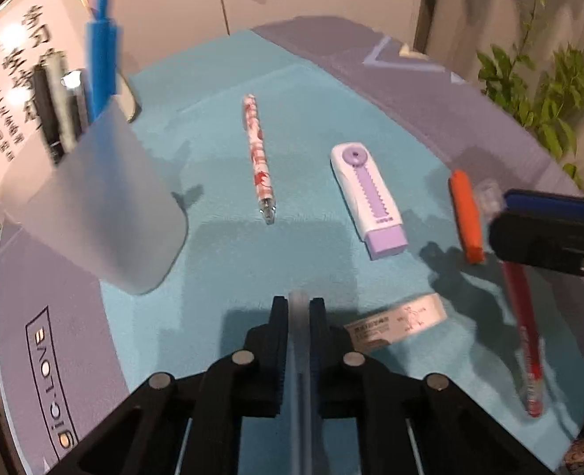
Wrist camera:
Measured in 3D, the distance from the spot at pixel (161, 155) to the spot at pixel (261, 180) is 0.099 metres.
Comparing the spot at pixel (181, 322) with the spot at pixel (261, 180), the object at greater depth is the spot at pixel (261, 180).
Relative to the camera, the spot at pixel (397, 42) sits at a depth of 0.276 metres.
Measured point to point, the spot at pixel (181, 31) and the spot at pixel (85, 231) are 0.534 metres apart.
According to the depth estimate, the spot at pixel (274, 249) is 0.149 metres from the camera.
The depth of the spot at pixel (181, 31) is 0.395 metres.
